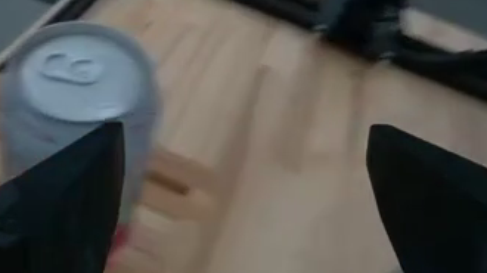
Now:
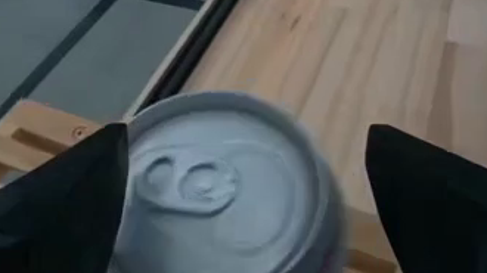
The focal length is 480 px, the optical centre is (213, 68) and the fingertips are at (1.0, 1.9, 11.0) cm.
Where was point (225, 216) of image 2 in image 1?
[92, 86]
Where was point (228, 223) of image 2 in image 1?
[93, 90]
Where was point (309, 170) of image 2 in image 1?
[146, 76]
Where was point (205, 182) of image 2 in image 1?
[85, 68]
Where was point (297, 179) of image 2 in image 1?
[138, 76]
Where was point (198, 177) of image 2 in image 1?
[80, 66]
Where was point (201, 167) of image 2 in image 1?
[83, 61]
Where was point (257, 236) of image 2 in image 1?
[110, 98]
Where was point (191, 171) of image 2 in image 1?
[76, 62]
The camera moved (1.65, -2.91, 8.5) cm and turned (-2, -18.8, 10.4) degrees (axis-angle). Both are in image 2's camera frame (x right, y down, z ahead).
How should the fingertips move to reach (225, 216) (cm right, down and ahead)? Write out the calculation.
Same point in image 1: (92, 86)
Lens distortion: small
Without the rotation = (92, 86) rotated by (2, 18.8, -10.4) degrees = (255, 76)
Shift in y = 76 − 216 = -140 px
Pixels from centre = 76 − 68 = 8 px
Depth = (focal length × move down − pixels from centre × move ahead) ÷ shift = (480 × (-2.91) − 8 × 8.5) ÷ (-140) = (-1396.8 − 68) ÷ (-140) = -1464.8 ÷ (-140) = 10.5 cm
Right of the camera = (x − centre x) × depth ÷ focal length = (225 − 213) × 10.5 ÷ 480 = 0.3 cm
Down from the camera = (y − centre y) × depth ÷ focal length = (216 − 68) × 10.5 ÷ 480 = 3.2 cm
From the fingertips = (right, down, depth) − fingertips = (0.3, 3.2, 10.5) − (1.0, 1.9, 11.0) = (-0.7, 1.3, -0.5) cm
Is that point where the fingertips would close? maybe
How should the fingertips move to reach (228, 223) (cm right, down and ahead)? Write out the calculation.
Same point in image 1: (93, 90)
Lens distortion: small
Without the rotation = (93, 90) rotated by (2, 18.8, -10.4) degrees = (256, 79)
Shift in y = 79 − 223 = -144 px
Pixels from centre = 79 − 68 = 11 px
Depth = (focal length × move down − pixels from centre × move ahead) ÷ shift = (480 × (-2.91) − 11 × 8.5) ÷ (-144) = (-1396.8 − 93.5) ÷ (-144) = -1490.3 ÷ (-144) = 10.3 cm
Right of the camera = (x − centre x) × depth ÷ focal length = (228 − 213) × 10.3 ÷ 480 = 0.3 cm
Down from the camera = (y − centre y) × depth ÷ focal length = (223 − 68) × 10.3 ÷ 480 = 3.3 cm
From the fingertips = (right, down, depth) − fingertips = (0.3, 3.3, 10.3) − (1.0, 1.9, 11.0) = (-0.7, 1.4, -0.7) cm
Is that point where the fingertips would close? maybe
